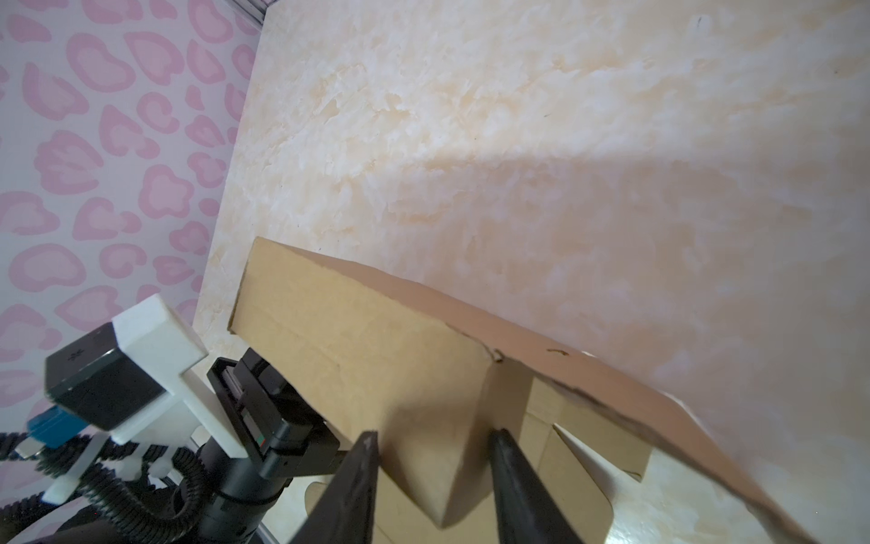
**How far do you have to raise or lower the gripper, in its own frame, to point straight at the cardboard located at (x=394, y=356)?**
Up 20 mm.

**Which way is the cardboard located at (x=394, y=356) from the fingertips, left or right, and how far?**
Left 11 mm.

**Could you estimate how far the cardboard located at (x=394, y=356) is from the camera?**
99 mm.

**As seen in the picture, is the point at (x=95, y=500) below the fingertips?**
Yes.

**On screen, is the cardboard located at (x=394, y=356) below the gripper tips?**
No.

